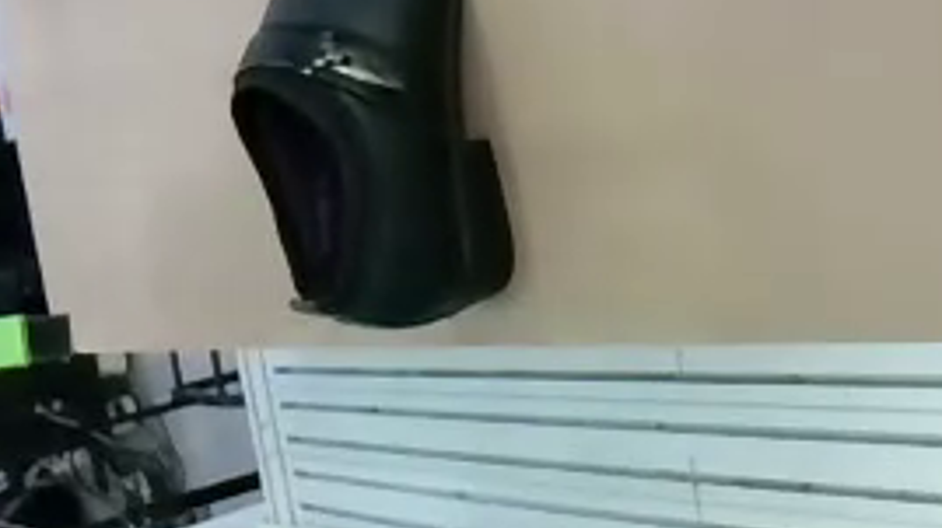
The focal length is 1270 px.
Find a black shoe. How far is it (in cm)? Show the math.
Location: (348, 82)
Opposite edges: (237, 80), (460, 38)
Span in pixels = sqrt((460 - 237)^2 + (80 - 38)^2) = 227 px
Actual span: about 10.4 cm
Distance from the camera = focal length * actual span / span in pixels = 1270 * 10.4 / 227 = 58.2 cm
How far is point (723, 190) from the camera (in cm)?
49.9
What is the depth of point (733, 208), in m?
0.497
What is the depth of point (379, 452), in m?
0.975
